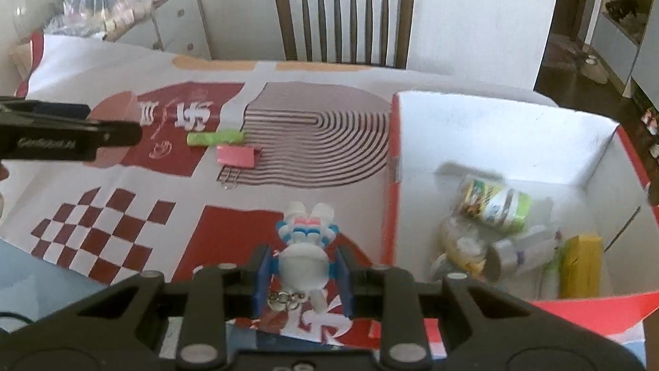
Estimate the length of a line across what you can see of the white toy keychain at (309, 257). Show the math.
Physical size ≈ 1.9 cm
Edges: (279, 254), (328, 259)
Apparent size = √((328 − 279)² + (259 − 254)²) = 49 px
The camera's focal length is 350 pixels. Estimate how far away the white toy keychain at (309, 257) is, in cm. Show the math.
Distance from the camera = focal length × physical size ÷ apparent size = 350 × 1.9 ÷ 49 = 13.6 cm
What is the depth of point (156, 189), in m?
0.422
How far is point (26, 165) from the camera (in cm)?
48.0
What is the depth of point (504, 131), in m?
0.340
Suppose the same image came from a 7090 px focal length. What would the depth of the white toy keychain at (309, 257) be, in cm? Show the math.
Distance from the camera = focal length × physical size ÷ apparent size = 7090 × 1.9 ÷ 49 = 274.9 cm
